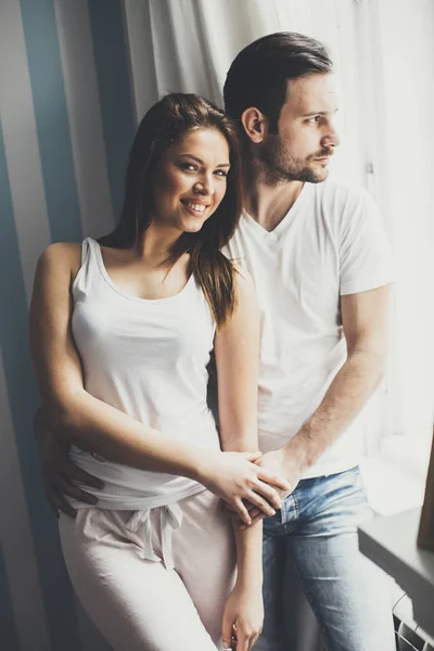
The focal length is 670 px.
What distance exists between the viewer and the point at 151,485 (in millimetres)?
1237

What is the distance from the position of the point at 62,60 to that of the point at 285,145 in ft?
2.28

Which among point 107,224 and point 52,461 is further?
point 107,224

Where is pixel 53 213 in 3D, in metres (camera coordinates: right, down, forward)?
(-0.43, -0.30, 1.76)

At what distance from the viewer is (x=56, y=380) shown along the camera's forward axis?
1.24 m

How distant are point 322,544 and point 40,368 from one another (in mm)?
673

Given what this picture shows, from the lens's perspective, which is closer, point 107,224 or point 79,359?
point 79,359

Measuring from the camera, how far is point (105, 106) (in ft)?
5.79

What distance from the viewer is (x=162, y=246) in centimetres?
136

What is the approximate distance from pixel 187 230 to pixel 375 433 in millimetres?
751

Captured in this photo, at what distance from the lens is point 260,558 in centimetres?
129

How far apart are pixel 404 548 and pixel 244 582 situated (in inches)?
27.9

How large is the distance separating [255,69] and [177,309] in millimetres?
531

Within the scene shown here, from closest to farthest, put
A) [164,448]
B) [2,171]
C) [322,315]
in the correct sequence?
[164,448]
[322,315]
[2,171]

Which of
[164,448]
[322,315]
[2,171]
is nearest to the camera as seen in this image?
[164,448]

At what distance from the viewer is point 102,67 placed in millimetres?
1745

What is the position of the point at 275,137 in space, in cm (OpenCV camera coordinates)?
(12, -39, 139)

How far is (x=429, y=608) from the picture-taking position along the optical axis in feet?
1.87

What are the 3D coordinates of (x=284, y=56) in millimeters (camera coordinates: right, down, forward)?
(135, -536, 1331)

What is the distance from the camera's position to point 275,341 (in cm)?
141

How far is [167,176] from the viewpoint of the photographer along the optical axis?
1289 mm

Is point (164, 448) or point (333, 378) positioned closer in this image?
point (164, 448)

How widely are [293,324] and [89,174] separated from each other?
0.74m
